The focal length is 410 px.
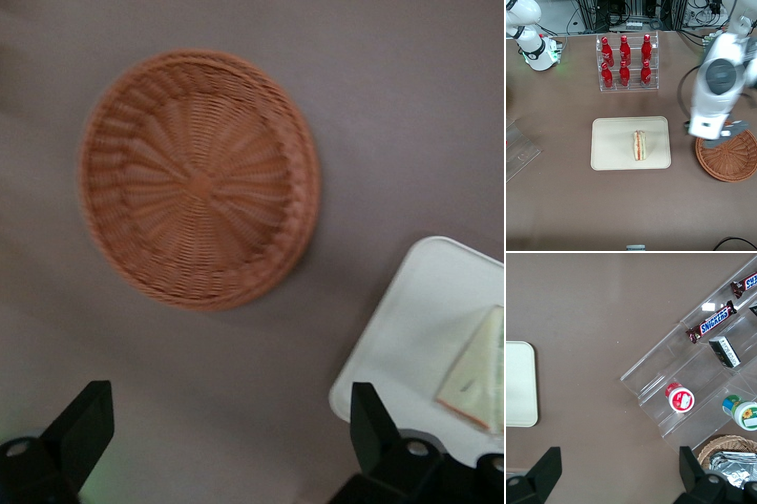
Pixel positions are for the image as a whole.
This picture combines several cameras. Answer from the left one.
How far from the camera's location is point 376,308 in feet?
1.619

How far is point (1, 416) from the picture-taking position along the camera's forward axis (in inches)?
26.38

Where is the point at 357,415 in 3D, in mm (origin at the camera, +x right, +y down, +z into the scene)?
(35, 55, 134)

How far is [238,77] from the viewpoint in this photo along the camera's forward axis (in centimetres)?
43.5

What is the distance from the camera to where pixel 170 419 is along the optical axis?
1.948 ft

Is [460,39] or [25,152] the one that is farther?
[25,152]

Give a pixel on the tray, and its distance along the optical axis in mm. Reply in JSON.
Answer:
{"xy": [415, 336], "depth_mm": 487}

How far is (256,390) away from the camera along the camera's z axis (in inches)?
21.76

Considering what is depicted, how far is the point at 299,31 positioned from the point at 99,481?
0.706 m

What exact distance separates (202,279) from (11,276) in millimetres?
316

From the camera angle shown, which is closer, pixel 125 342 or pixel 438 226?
pixel 438 226

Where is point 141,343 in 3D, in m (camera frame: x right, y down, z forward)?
(-0.158, 0.131, 0.583)

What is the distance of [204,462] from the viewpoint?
0.593 metres

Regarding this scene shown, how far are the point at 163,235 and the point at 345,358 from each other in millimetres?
283

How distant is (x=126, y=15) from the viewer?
507 millimetres

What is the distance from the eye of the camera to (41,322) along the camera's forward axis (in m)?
0.619

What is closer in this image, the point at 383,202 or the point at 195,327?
the point at 383,202

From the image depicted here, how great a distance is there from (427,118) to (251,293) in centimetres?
27.7
